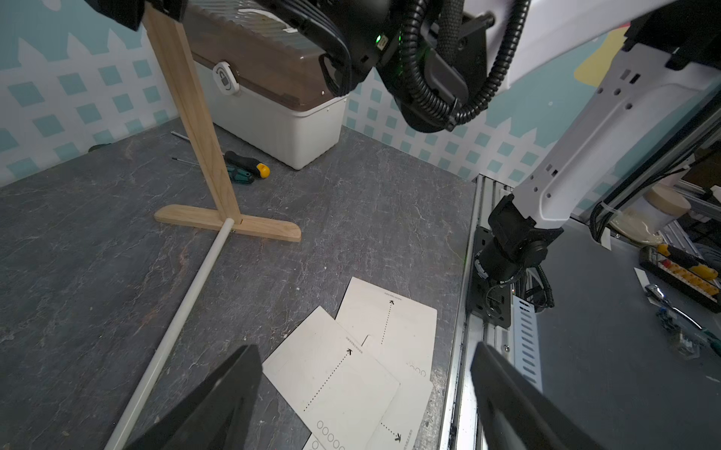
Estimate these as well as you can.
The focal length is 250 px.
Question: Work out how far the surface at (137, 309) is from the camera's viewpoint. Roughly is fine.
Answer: About 0.31 metres.

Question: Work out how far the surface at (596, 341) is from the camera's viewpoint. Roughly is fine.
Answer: About 0.41 metres.

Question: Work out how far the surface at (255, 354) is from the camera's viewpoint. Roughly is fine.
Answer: About 0.09 metres.

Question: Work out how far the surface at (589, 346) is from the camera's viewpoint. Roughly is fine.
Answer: About 0.40 metres.

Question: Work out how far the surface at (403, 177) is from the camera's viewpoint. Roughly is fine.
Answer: About 0.61 metres.

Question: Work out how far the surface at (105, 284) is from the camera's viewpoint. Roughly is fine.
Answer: About 0.32 metres.

